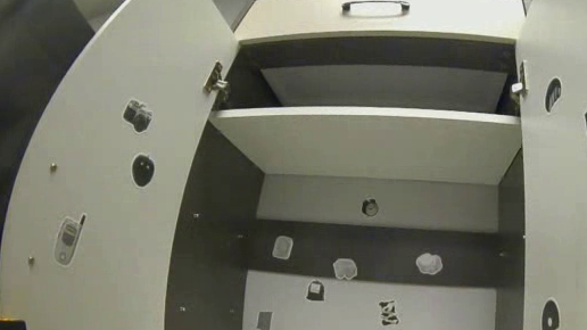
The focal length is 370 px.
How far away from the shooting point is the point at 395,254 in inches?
26.49

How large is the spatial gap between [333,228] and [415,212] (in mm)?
173

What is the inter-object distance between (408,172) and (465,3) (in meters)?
0.38

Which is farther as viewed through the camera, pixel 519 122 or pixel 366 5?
pixel 366 5

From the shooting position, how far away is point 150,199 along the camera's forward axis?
0.45m

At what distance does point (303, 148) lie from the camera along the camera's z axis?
0.65 metres

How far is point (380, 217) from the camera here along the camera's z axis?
71.2 centimetres

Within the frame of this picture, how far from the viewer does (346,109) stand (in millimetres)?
504

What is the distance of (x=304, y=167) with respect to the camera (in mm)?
753

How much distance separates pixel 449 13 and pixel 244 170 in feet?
1.63

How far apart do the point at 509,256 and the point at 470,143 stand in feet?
0.73

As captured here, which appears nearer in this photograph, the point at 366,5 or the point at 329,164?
the point at 366,5

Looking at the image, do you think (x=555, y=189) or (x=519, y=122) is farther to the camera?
(x=519, y=122)

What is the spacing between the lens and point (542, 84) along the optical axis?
328mm

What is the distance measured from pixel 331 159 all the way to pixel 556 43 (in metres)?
0.46

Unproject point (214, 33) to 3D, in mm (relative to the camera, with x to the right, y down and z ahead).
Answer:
(-143, -235, 542)

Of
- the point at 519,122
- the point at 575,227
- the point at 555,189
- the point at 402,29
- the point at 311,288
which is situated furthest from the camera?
the point at 311,288

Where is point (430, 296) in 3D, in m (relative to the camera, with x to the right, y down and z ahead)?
(0.253, 0.287, 0.616)

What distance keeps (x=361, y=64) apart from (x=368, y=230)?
1.209 ft

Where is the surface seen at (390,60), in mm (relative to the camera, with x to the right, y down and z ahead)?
(156, -211, 602)

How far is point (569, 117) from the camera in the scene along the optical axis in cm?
24.3

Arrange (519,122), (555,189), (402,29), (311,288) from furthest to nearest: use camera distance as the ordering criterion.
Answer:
(311,288) → (402,29) → (519,122) → (555,189)

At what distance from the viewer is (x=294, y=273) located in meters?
0.72
